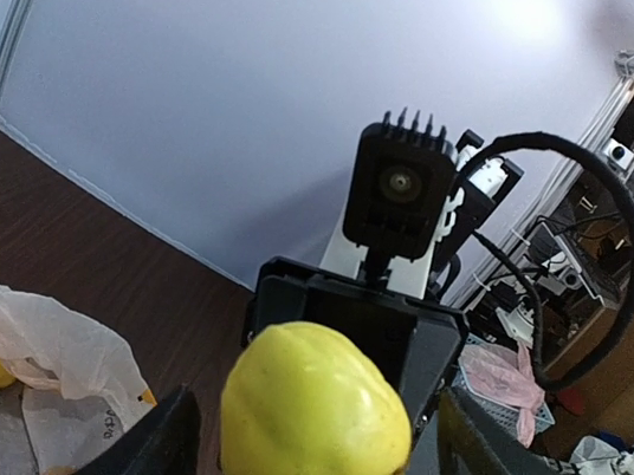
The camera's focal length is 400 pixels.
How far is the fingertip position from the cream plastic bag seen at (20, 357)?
approximately 30.0 cm
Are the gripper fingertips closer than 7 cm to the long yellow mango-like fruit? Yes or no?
yes
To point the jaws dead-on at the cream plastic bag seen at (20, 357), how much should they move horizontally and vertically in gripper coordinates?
24.5 cm left / 13.3 cm down
